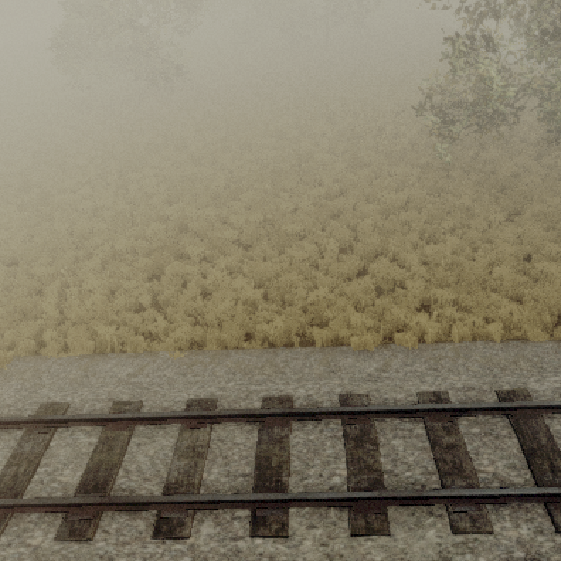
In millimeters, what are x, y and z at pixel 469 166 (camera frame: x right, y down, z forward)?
(7133, -4272, 16869)

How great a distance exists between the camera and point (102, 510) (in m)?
6.70

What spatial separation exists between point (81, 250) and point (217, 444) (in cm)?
936

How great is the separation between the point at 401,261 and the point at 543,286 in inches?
142

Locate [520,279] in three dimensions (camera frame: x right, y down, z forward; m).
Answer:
(5.87, -0.01, 10.80)

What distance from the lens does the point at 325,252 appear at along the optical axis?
12.9m

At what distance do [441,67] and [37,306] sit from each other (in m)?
30.5

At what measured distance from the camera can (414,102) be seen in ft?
80.2

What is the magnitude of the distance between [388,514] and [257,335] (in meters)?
4.94

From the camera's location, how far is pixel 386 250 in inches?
514

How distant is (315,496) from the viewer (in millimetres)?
6383

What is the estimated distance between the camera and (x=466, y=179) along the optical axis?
16225 mm

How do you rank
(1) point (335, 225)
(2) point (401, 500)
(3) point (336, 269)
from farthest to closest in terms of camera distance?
(1) point (335, 225), (3) point (336, 269), (2) point (401, 500)

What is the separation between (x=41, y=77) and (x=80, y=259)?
32.8 metres

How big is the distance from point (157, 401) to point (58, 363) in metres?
2.87

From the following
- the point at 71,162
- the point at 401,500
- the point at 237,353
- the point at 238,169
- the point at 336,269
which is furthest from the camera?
the point at 71,162

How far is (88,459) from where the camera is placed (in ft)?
24.7

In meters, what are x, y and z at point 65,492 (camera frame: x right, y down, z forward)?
(-3.31, 3.29, 7.09)

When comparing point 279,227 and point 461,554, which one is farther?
point 279,227

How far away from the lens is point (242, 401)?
825 centimetres

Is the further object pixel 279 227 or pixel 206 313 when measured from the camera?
pixel 279 227

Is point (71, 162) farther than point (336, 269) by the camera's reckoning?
Yes

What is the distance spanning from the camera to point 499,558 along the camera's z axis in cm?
570
